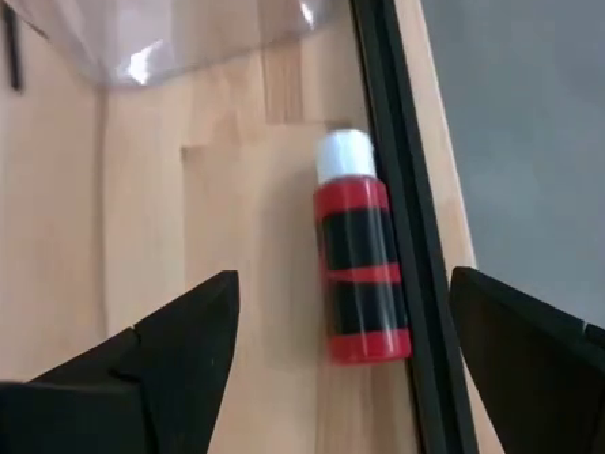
Estimate the distance from the camera to the surface at x=133, y=46. Report lengths in cm. Leave out the unit. 23.1
Which is nearer to us in this shot, the surface at x=233, y=260 or the surface at x=192, y=389? surface at x=192, y=389
At what distance from the camera does the surface at x=279, y=151 appear in cm? Leave out the unit. 22.3
Compared with the surface at x=302, y=359, is the surface at x=525, y=196 closer to the camera? Return a boolean. False
